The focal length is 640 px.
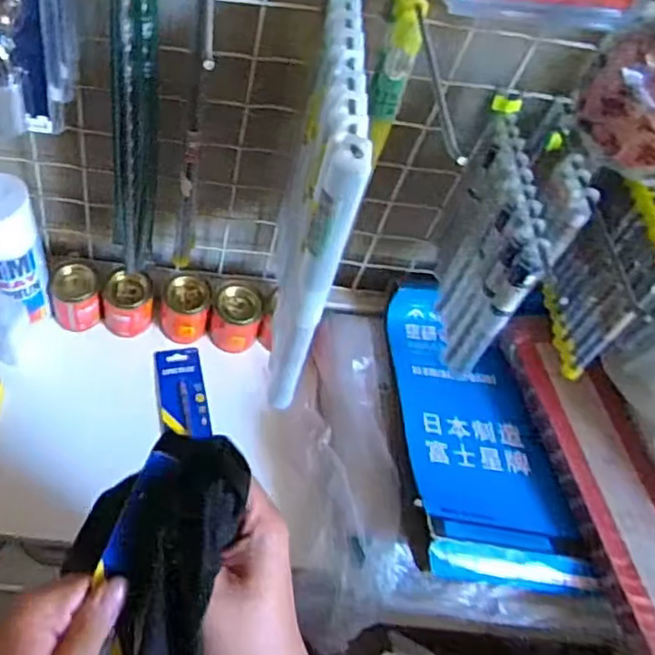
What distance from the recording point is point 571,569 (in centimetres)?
64.3

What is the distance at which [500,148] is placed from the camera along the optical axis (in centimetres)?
53.6

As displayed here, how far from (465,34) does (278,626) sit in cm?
43.5

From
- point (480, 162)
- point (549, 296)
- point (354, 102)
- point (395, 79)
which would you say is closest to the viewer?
point (354, 102)

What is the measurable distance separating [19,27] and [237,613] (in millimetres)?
366

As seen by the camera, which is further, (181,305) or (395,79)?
(181,305)

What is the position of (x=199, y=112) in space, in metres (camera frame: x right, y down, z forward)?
(-0.104, -0.175, 0.484)

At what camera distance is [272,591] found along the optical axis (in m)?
0.40

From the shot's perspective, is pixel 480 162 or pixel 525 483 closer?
pixel 480 162

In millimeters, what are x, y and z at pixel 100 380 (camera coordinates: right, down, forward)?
(-299, 67, 812)

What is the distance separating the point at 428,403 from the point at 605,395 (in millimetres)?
164

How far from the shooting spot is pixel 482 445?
0.69 m

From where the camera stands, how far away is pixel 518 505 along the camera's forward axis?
2.160ft

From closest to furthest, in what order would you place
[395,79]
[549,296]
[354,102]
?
1. [354,102]
2. [395,79]
3. [549,296]

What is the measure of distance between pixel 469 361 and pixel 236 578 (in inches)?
11.54

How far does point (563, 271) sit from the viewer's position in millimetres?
632

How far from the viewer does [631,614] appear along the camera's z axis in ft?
2.04

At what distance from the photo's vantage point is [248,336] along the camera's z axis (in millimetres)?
705

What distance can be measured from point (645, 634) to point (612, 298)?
0.884ft

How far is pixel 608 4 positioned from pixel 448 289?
0.27 m

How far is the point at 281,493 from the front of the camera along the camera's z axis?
68.0 centimetres

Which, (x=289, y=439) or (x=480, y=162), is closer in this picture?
(x=480, y=162)

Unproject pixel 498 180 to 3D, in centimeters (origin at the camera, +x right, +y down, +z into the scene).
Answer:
(13.3, -12.2, 53.4)
